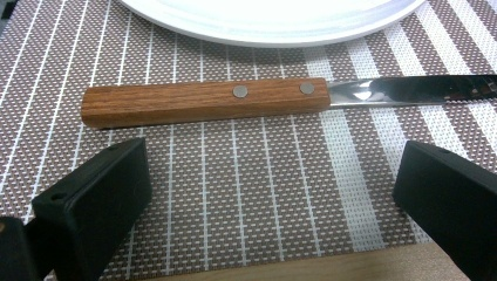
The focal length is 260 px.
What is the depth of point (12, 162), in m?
0.101
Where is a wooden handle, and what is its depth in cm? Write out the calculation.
Location: (117, 107)
Opposite edges: (81, 108), (328, 97)
Apparent span = sqrt((328 - 81)^2 + (108 - 97)^2) = 247 px
Real span: about 9.7 cm
Depth = focal length * real span / apparent span = 260 * 9.7 / 247 = 10.2 cm
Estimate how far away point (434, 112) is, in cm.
11.2
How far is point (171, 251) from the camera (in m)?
0.087
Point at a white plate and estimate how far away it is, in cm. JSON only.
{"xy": [270, 24], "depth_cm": 12.6}
